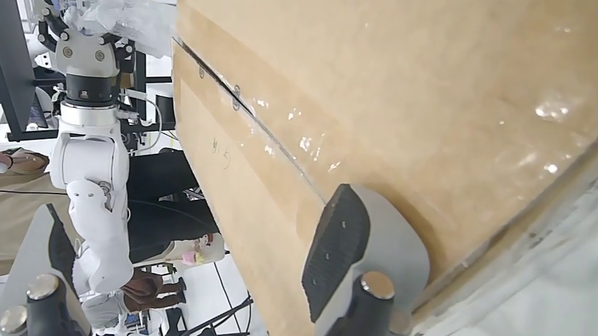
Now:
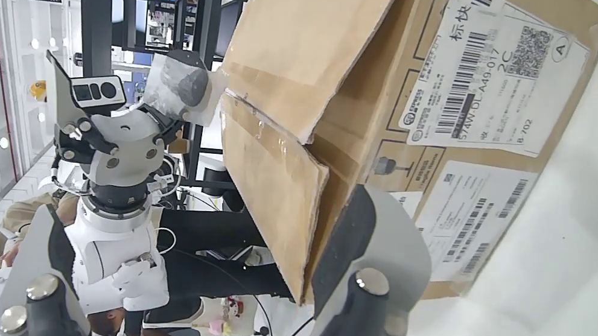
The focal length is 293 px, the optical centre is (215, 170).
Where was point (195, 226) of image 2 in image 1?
[155, 172]
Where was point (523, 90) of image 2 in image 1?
out of view
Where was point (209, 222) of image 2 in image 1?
[169, 165]
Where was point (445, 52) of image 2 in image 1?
out of view
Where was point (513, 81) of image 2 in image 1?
out of view
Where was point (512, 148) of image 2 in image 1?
out of view
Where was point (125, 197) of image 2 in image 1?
hidden
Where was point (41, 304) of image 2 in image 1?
on the gripper
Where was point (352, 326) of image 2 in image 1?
on the gripper
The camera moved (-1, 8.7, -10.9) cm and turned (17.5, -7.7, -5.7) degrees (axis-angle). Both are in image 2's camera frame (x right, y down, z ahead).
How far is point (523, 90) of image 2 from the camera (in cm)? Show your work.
Match in image 1: out of view, so can't triangulate
Estimated depth ≈ 16.7 cm
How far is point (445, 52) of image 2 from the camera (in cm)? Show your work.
Match in image 1: out of view, so can't triangulate
Estimated depth ≈ 14.9 cm
